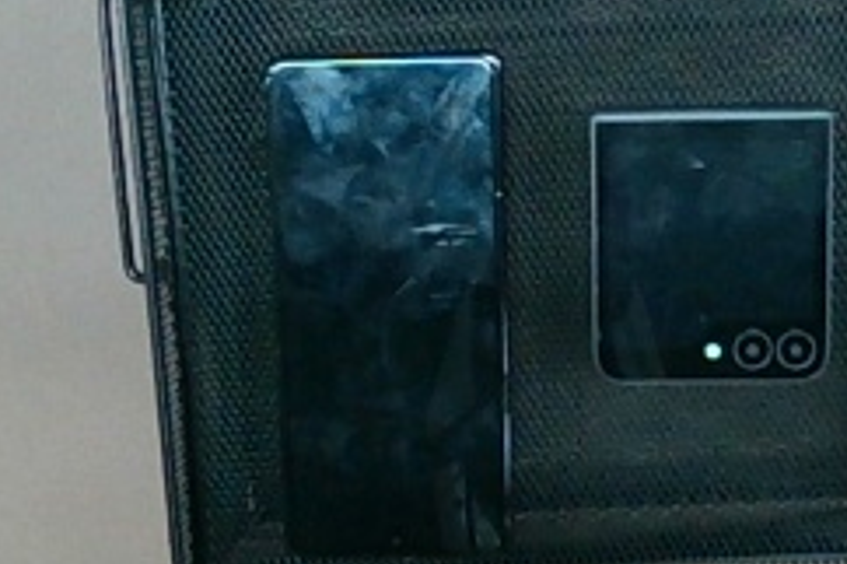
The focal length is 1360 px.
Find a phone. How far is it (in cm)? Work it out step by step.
Pixel: (379, 145)
Endpoints: (382, 61), (395, 559)
Span in the image = sqrt((395 - 382)^2 + (559 - 61)^2) = 498 px
Physical span: about 15.9 cm
Distance from the camera = focal length * physical span / span in the image = 1360 * 15.9 / 498 = 43.4 cm
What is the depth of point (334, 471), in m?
0.435
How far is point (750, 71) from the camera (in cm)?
53.8
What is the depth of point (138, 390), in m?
0.561
